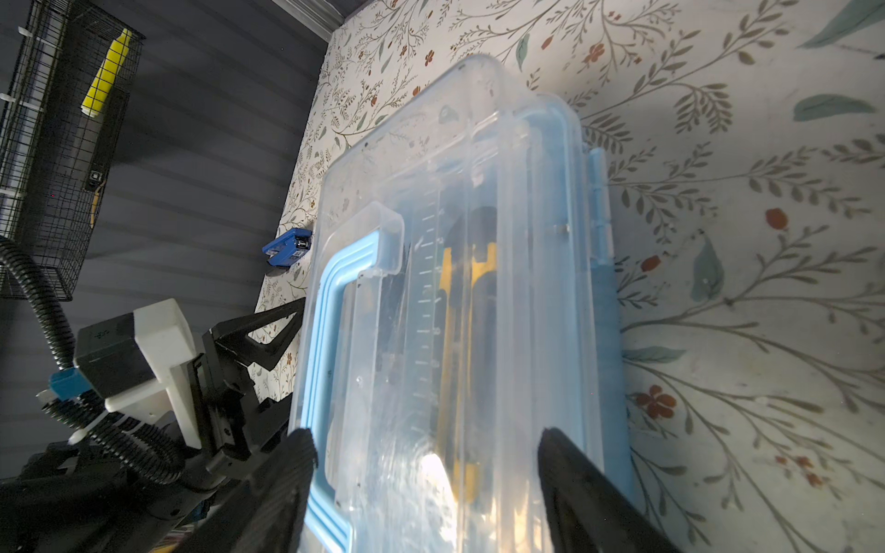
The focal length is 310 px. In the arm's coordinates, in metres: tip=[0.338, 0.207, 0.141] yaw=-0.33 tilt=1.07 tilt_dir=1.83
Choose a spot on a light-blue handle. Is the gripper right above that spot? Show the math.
Light-blue handle: pixel (357, 258)
Going straight down, the gripper lands at: (582, 418)
Error right in the image ≈ -0.065 m
Error up in the image ≈ 0.080 m
Image right, in the arm's axes = (cos(yaw), sin(yaw)) = (cos(-0.33), sin(-0.33)) = (0.946, -0.324)
Image up, in the arm's axes = (-sin(yaw), cos(yaw)) = (0.324, 0.946)
Move = error right × image right + error up × image up = -0.065 × (0.946, -0.324) + 0.080 × (0.324, 0.946) = (-0.036, 0.097) m
Goal = tip + move = (0.338, 0.207) + (-0.036, 0.097) = (0.302, 0.304) m
Distance to move = √((-0.036)² + 0.097²) = 0.103 m
Lined up (within 0.02 m)? 0.103 ≥ 0.02, so no
